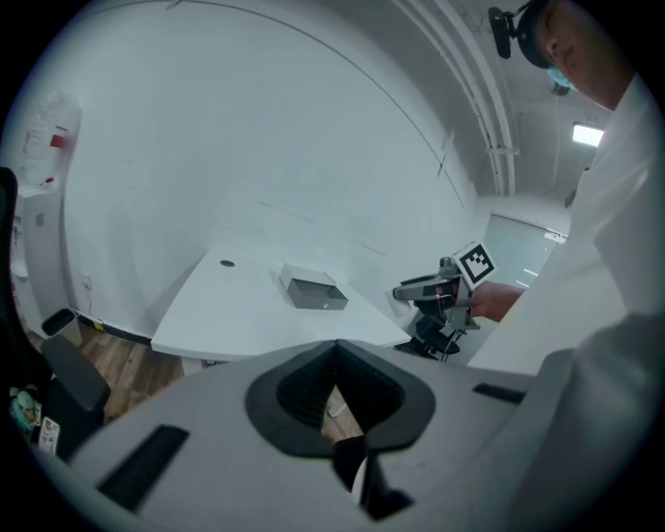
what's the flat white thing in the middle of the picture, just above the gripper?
a white table

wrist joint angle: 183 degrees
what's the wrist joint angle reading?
183 degrees

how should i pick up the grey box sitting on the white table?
grip it gently by its sides

How far does the camera sit from the surface at 417,137?
36.4 inches

Compute the depth of the box at 313,289 in camera coordinates.
26.9 inches

What's the range from the camera to the surface at 204,181?
20.1 inches

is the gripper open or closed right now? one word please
open

